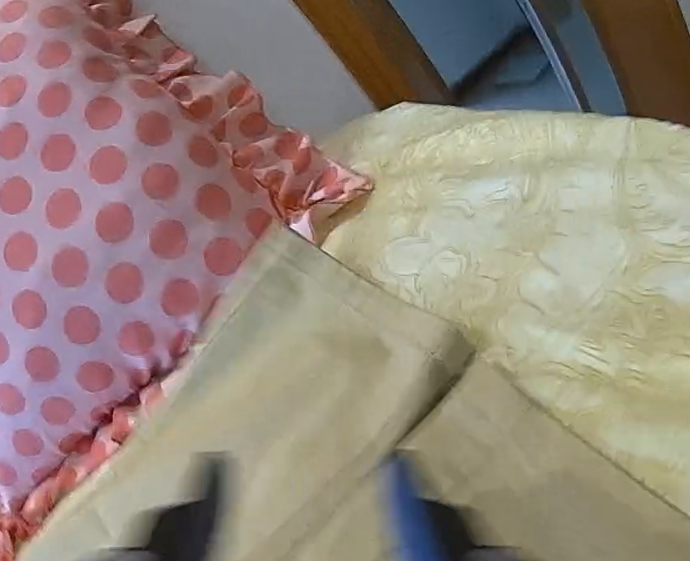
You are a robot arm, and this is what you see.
Q1. Could you estimate how far point (x=438, y=115) is from the camera? I need it in cm. Round it.
A1. Close to 40 centimetres.

Q2. From this vantage point, how far off is point (x=525, y=319)? I need it in cm. Round it.
A2. Somewhere near 21 centimetres.

Q3. farther from camera: point (x=489, y=191) than point (x=86, y=206)?
A3. no

Q4. Tell me if point (x=156, y=96) is nearer to the camera than 61 centimetres.
A4. yes

